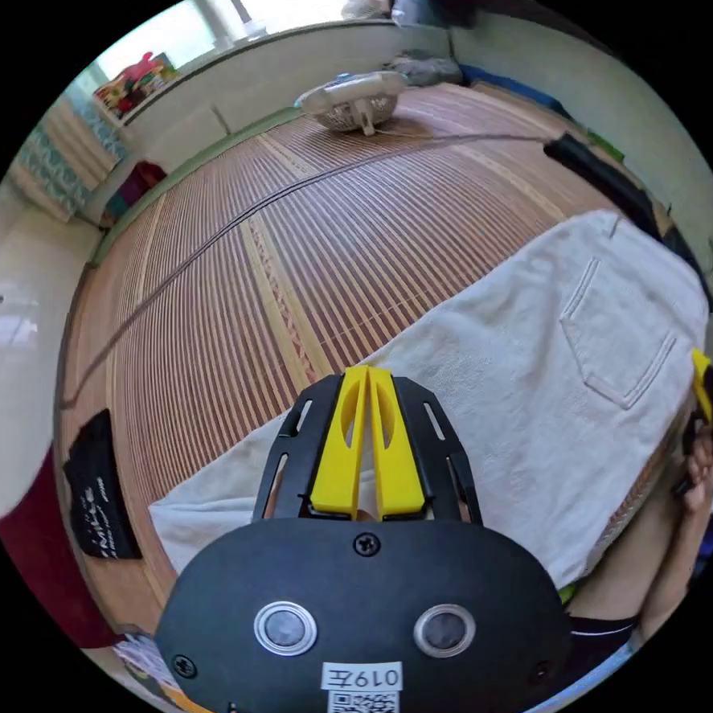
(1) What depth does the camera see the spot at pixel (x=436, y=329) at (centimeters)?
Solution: The spot at pixel (x=436, y=329) sits about 26.2 cm away.
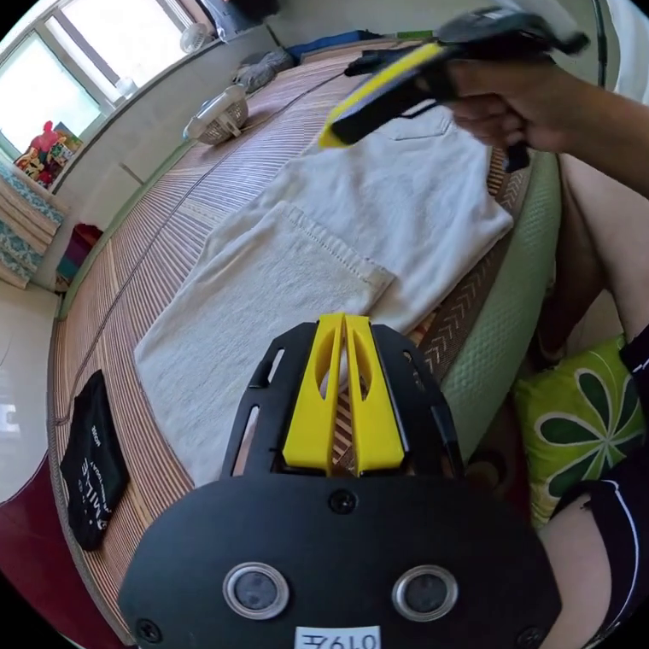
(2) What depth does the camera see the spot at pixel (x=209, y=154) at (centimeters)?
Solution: The spot at pixel (x=209, y=154) sits about 96.6 cm away.
